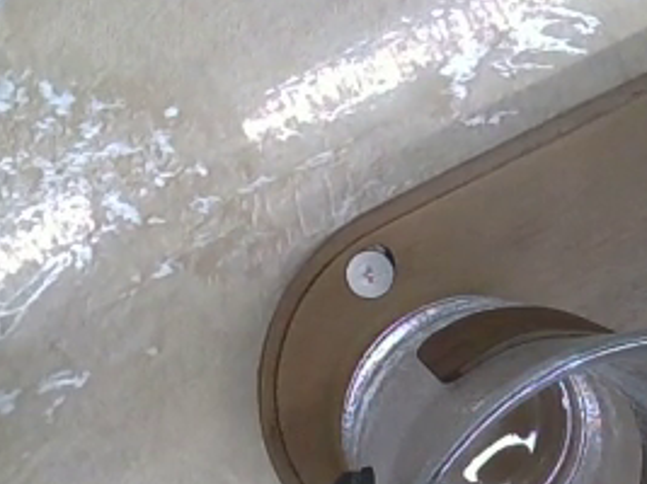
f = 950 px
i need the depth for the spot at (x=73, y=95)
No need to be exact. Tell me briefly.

The spot at (x=73, y=95) has a depth from the camera of 10 in.

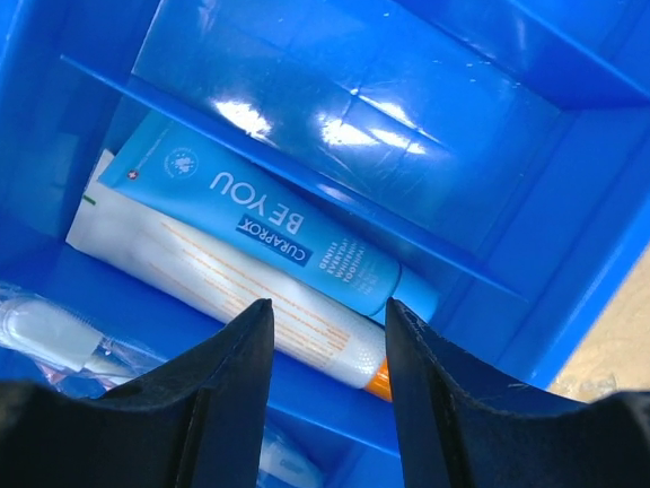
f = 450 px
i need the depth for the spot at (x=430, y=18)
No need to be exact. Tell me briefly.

The spot at (x=430, y=18) has a depth from the camera of 7 in.

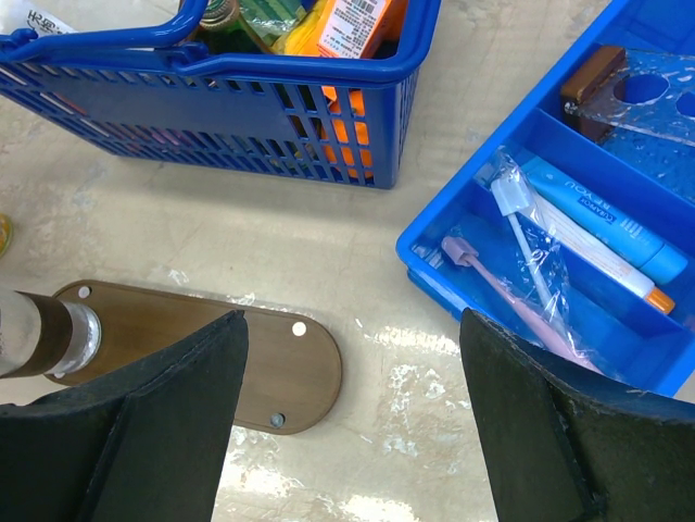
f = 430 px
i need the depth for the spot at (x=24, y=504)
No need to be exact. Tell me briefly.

The spot at (x=24, y=504) has a depth from the camera of 2 in.

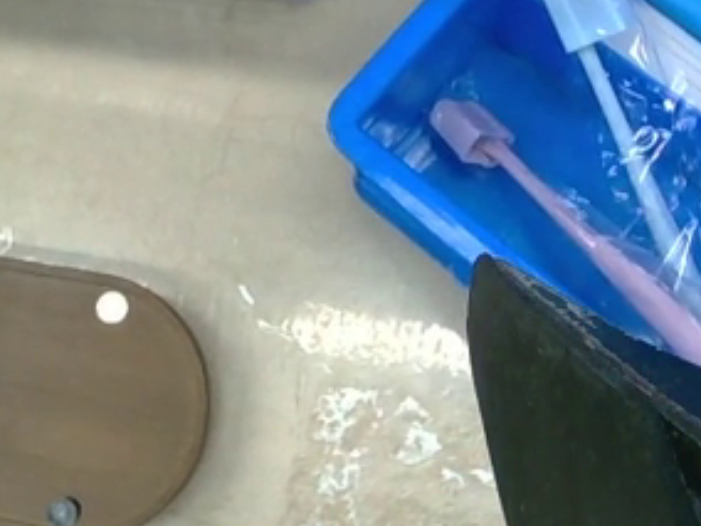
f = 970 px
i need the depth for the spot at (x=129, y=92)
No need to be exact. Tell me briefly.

The spot at (x=129, y=92) has a depth from the camera of 16 in.

